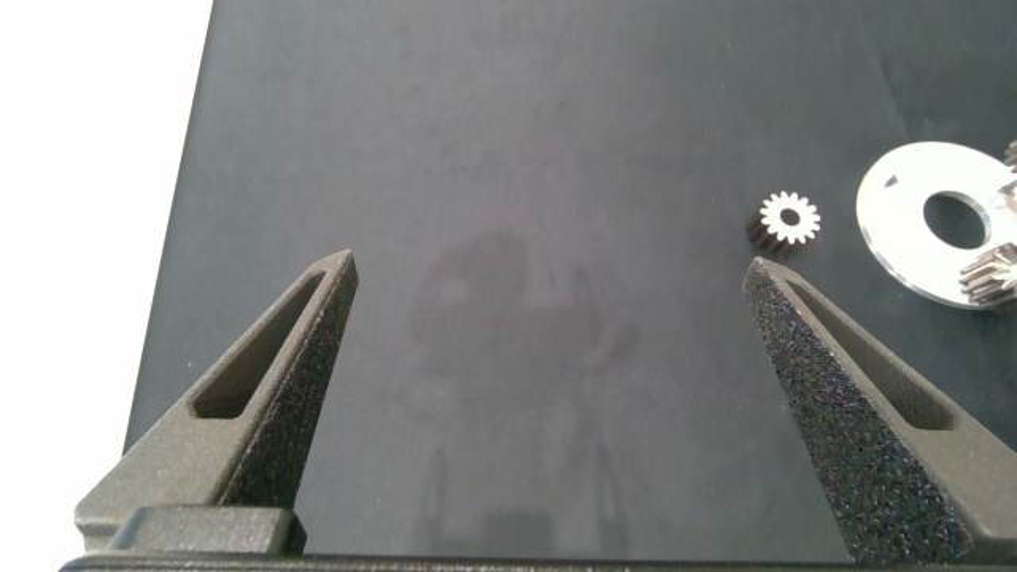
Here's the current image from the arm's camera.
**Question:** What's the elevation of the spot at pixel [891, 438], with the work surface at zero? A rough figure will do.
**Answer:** 11 inches

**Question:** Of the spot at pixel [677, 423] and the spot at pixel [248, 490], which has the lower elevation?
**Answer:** the spot at pixel [677, 423]

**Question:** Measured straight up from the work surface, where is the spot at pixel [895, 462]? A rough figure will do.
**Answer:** 11 inches

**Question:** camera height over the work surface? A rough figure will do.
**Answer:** 14 inches

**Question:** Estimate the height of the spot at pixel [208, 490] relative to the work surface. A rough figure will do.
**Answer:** 11 inches

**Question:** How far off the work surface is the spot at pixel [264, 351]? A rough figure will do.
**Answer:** 10 inches

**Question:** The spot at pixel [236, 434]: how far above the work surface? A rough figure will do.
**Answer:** 11 inches

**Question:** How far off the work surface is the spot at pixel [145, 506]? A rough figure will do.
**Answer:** 11 inches

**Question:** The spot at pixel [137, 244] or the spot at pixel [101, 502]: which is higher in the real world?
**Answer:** the spot at pixel [101, 502]

